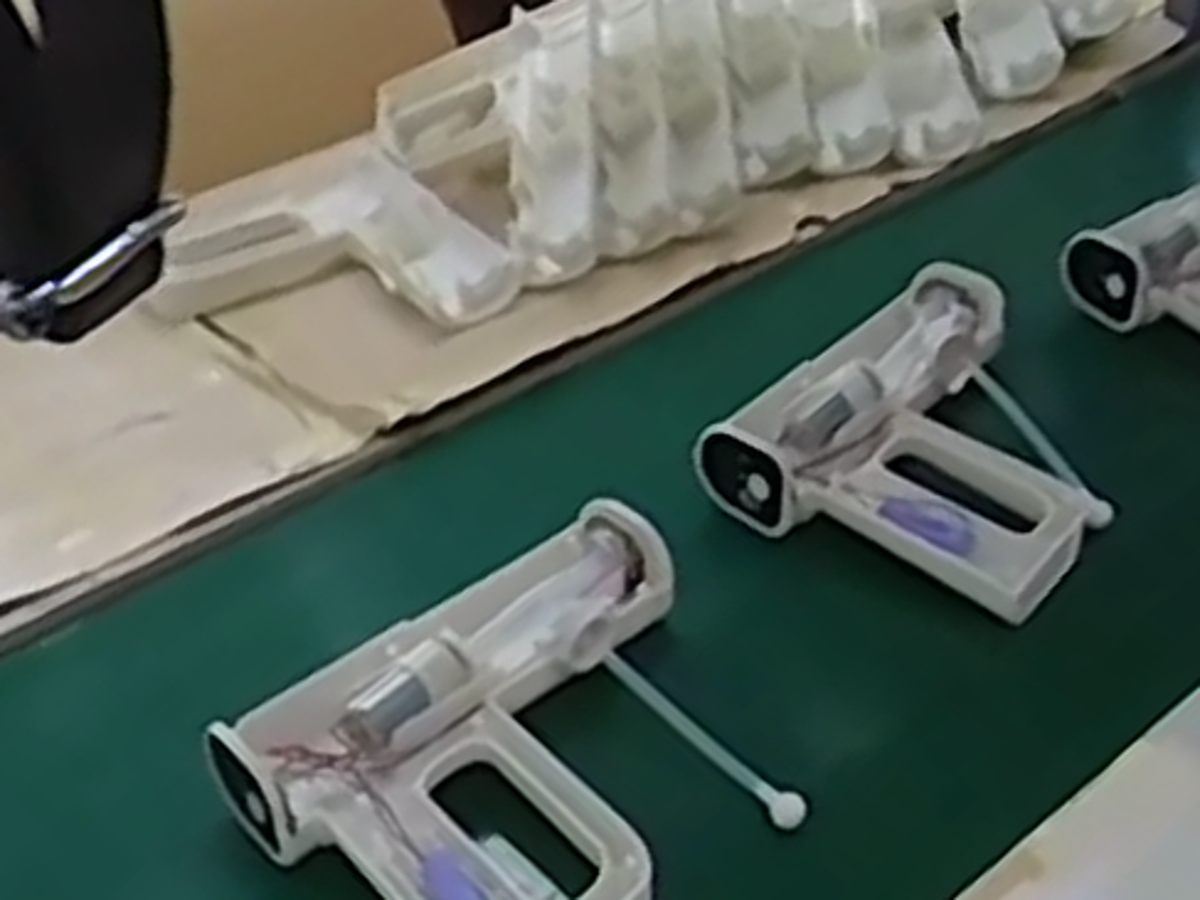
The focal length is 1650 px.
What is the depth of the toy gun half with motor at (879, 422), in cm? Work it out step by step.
Endpoints: (710, 499), (1000, 286)
Actual size ≈ 18.1 cm
Size in the image = √((1000 - 710)² + (499 - 286)²) = 360 px
Depth = focal length · actual size / size in the image = 1650 · 18.1 / 360 = 83.0 cm
